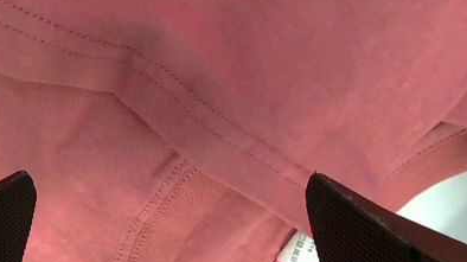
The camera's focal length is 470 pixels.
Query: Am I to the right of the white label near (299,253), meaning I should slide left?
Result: no
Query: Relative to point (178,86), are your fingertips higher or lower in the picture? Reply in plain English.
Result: The fingertips are lower in the picture.
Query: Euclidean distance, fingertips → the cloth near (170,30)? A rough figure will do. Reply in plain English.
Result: I'd put it at 2 inches.
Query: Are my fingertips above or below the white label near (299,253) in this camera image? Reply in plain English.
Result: The fingertips appear above the white label near (299,253) in the camera image.
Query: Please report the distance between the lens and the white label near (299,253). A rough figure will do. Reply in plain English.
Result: Estimated at 8 inches.
